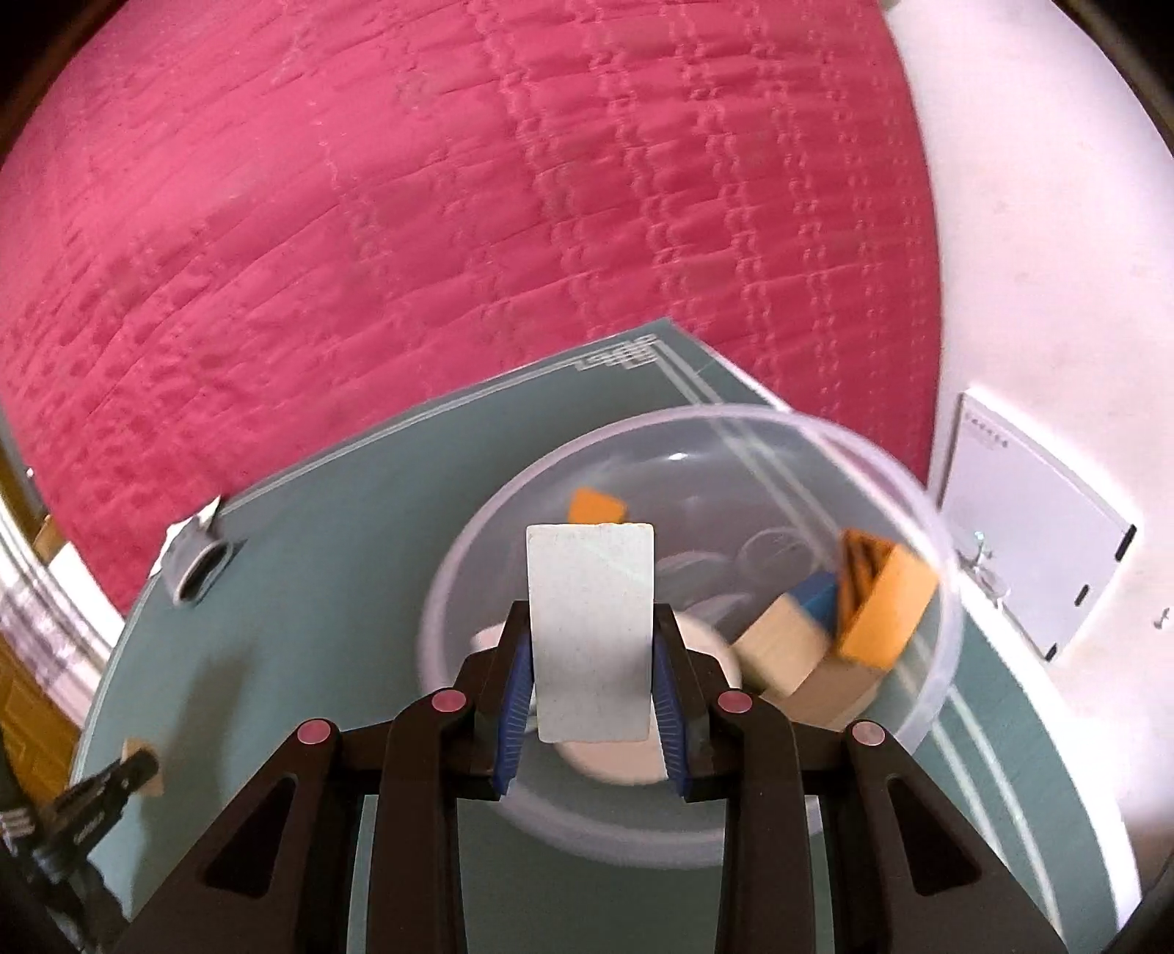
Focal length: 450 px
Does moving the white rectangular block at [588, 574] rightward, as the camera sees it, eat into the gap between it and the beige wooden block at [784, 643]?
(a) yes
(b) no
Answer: (a) yes
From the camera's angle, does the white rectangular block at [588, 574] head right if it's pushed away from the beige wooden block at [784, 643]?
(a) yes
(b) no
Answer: (b) no
